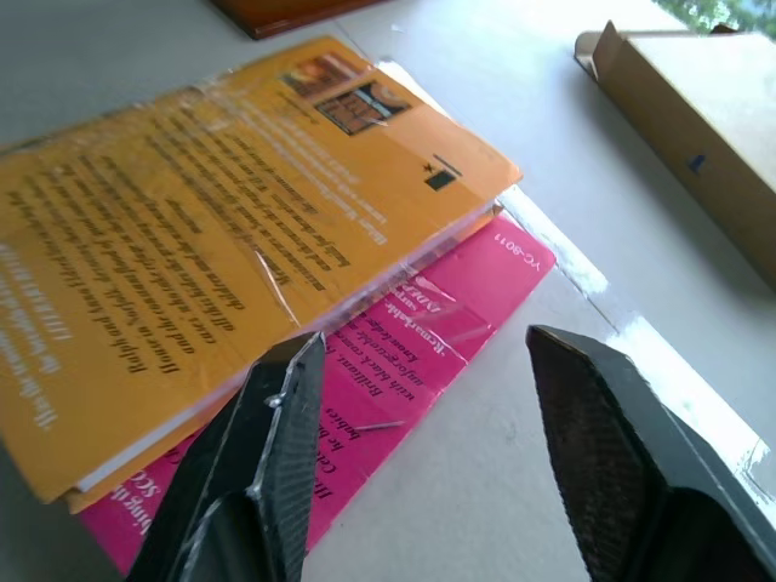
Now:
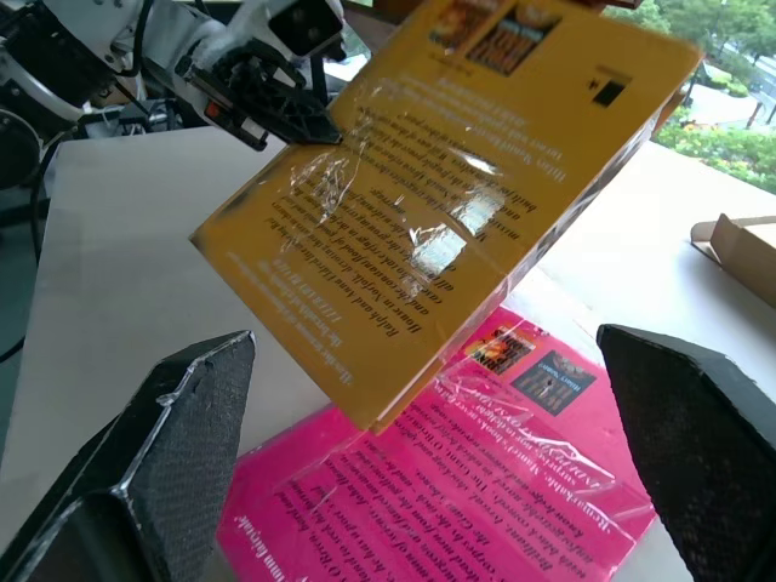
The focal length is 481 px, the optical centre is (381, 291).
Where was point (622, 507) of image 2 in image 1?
[460, 330]
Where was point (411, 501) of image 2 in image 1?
hidden
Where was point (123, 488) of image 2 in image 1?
on the gripper
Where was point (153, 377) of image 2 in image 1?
on the gripper
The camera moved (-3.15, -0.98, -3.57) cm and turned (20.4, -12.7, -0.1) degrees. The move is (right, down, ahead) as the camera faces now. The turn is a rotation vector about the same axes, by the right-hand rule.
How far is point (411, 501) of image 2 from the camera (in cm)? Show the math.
Match in image 1: hidden, so can't triangulate
Depth ≈ 22.6 cm
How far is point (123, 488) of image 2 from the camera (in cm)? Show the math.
Match in image 1: it moves with the camera, so can't triangulate
Depth ≈ 5.7 cm
